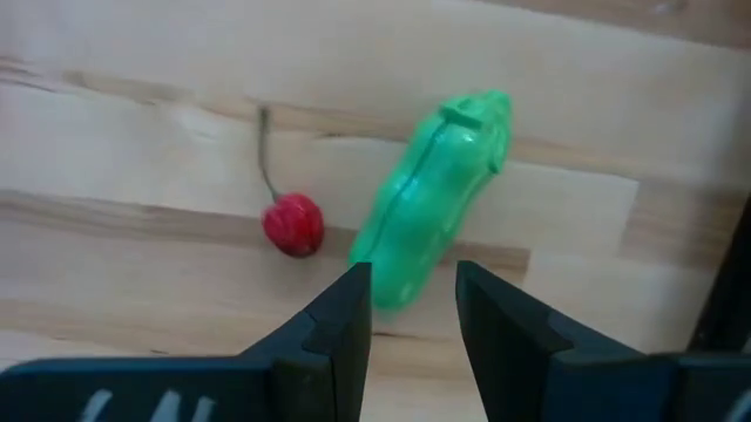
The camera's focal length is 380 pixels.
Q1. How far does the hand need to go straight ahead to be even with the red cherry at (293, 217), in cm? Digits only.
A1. 3.4

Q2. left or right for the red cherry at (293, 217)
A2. left

